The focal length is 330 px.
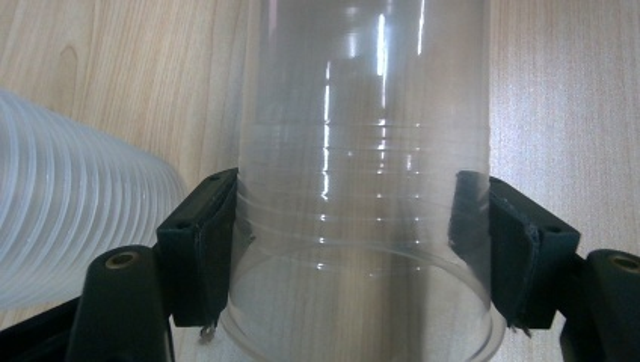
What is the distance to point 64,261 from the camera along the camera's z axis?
0.105 metres

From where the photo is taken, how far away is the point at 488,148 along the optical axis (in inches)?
5.50

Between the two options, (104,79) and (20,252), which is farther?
(104,79)

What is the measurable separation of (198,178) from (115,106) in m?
0.072

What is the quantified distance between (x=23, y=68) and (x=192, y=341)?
203 millimetres

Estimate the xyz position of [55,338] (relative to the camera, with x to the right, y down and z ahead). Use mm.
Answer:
(-49, 30, 61)

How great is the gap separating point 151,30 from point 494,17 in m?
0.186

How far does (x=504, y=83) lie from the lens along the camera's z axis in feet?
0.476

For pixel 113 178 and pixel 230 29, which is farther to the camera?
pixel 230 29

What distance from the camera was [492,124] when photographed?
14.1cm

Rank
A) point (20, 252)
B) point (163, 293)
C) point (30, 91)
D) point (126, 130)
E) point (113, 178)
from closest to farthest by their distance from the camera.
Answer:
point (163, 293)
point (20, 252)
point (113, 178)
point (126, 130)
point (30, 91)

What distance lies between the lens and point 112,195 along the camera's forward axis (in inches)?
4.60

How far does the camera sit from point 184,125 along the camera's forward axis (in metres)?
0.173

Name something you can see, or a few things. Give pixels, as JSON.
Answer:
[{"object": "single clear plastic cup", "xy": [363, 187]}]

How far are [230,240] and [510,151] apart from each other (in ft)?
0.396

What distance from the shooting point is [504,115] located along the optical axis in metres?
0.142

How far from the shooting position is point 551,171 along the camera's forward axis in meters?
0.134

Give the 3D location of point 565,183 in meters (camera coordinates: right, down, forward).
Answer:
(0.101, 0.001, 0.132)
